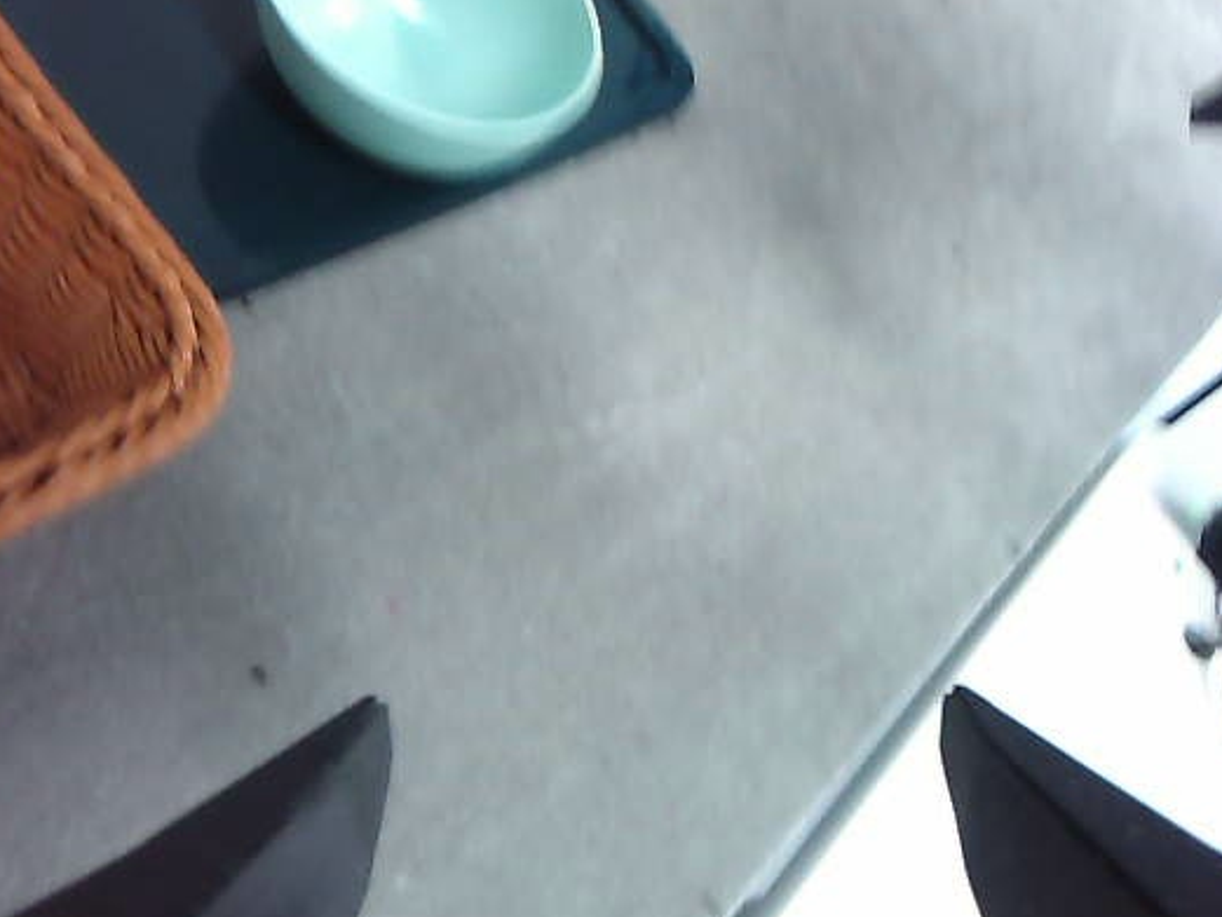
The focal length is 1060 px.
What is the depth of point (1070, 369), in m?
0.55
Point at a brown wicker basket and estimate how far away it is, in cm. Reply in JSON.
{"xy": [22, 345], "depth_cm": 29.7}
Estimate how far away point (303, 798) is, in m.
0.10
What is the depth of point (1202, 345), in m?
0.62
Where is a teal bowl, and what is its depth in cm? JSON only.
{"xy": [425, 26], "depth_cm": 42.4}
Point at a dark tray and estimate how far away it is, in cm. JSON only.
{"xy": [186, 205], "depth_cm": 34.8}
